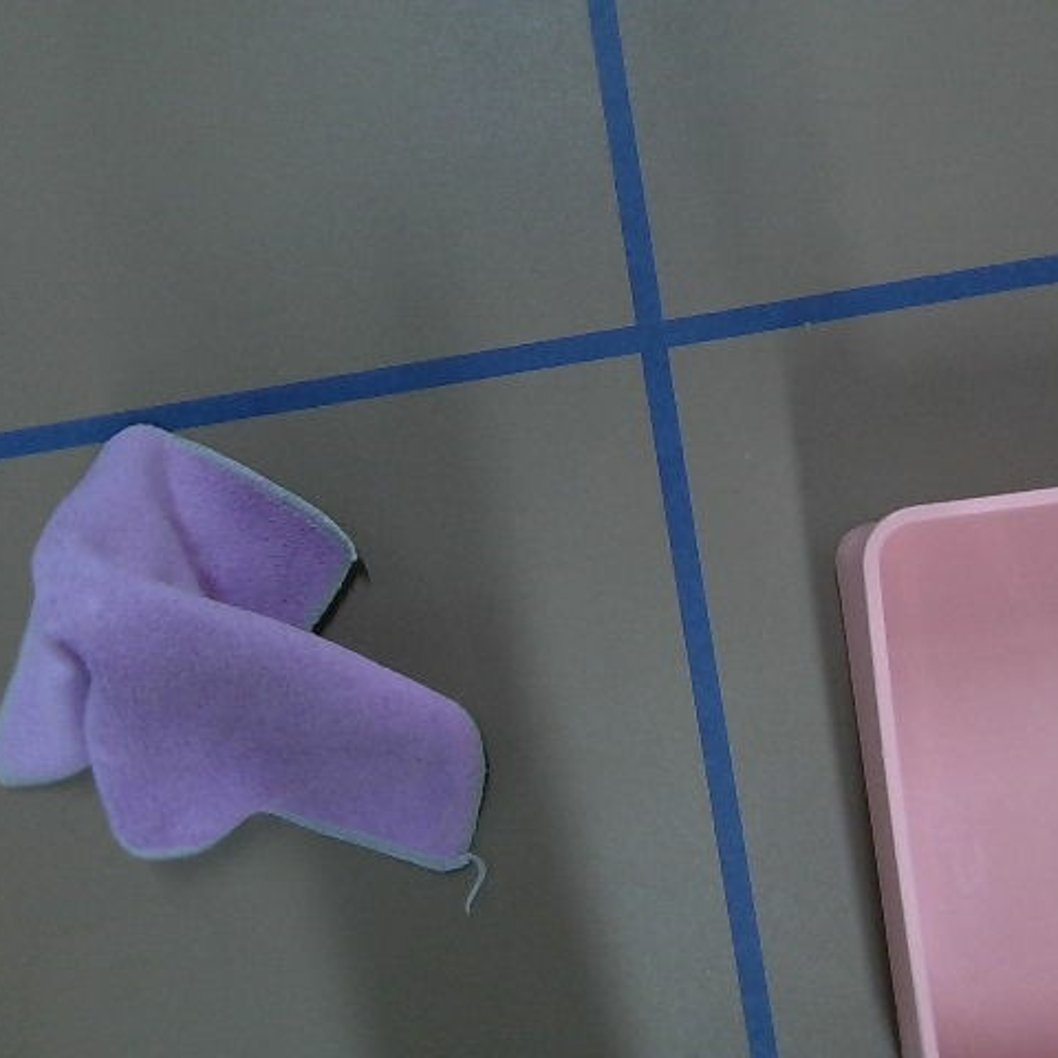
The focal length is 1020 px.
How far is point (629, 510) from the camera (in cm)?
37.6
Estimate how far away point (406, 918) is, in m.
0.384
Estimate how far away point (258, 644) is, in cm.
31.7
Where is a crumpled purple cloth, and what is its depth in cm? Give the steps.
Position in the image: (206, 686)
Endpoints: (30, 616), (467, 713)
Apparent size = sqrt((467 - 30)**2 + (713 - 616)**2) = 448 px
Actual size ~ 14.5 cm
Distance from the camera = focal length * actual size / apparent size = 1020 * 14.5 / 448 = 33.0 cm
